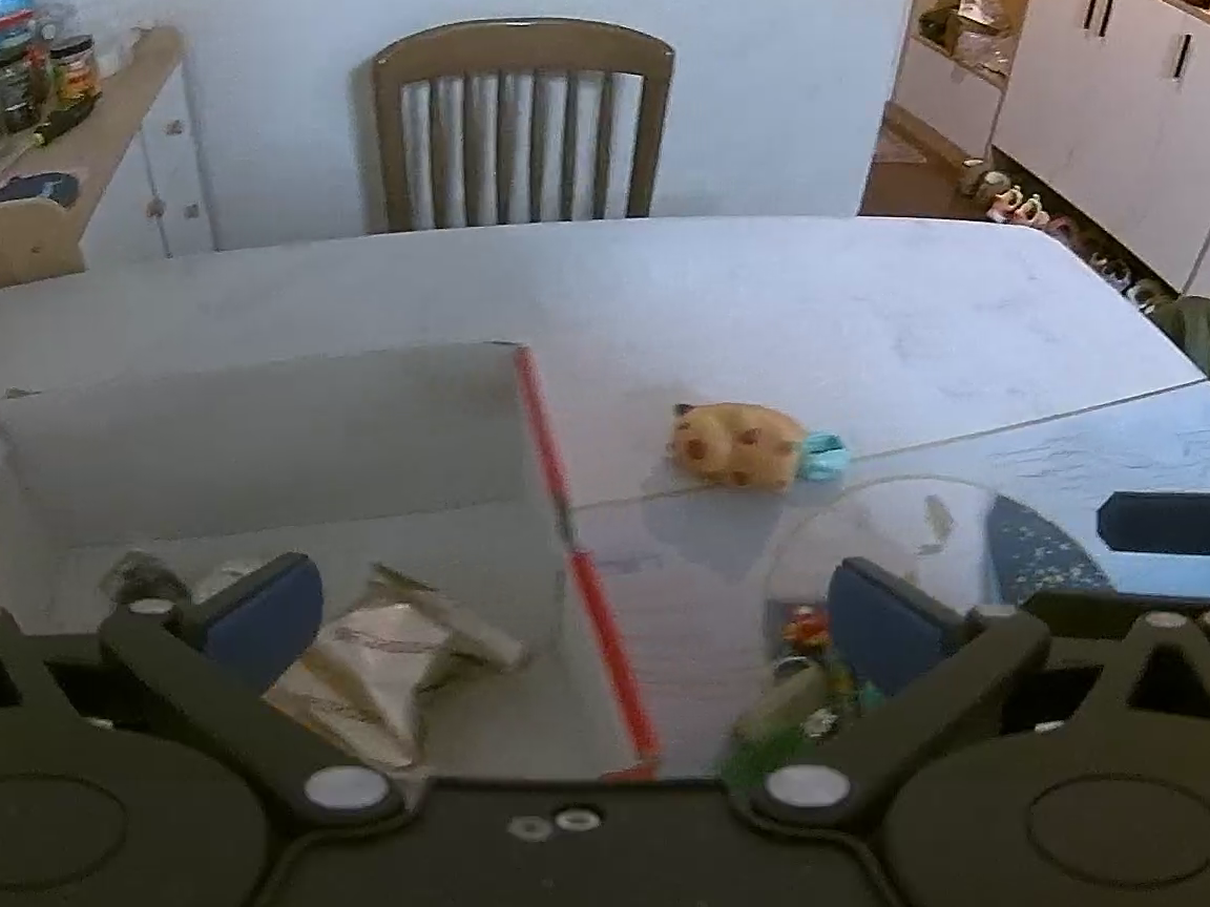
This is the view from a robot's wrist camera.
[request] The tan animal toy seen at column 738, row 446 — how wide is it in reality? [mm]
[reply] 45 mm
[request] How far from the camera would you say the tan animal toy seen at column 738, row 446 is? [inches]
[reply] 16.7 in
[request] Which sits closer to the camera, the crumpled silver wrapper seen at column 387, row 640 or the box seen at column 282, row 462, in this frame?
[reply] The crumpled silver wrapper
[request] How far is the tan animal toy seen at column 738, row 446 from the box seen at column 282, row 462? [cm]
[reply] 24.2 cm
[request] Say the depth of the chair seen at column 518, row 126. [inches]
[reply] 47.2 in
